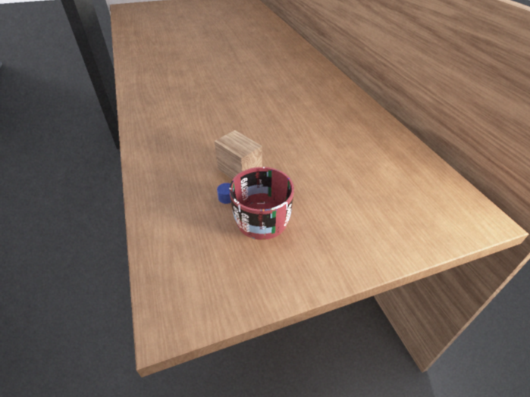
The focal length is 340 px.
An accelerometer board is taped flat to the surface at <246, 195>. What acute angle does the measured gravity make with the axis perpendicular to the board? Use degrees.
Around 83 deg
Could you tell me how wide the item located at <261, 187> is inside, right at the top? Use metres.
Around 0.099 meters
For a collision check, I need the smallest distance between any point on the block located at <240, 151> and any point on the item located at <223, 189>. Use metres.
Around 0.026 meters
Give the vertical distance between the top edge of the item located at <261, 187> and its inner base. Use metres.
Around 0.077 meters
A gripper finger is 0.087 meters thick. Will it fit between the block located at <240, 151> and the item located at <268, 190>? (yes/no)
No
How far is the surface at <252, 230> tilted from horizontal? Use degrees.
Around 83 deg
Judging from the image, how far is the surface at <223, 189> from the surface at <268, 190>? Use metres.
Around 0.085 meters
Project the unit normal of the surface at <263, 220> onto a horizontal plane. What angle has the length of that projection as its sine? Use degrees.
Around 88 deg
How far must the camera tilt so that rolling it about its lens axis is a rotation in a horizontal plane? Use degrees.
Around 45 deg
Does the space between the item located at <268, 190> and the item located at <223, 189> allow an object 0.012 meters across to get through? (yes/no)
Yes
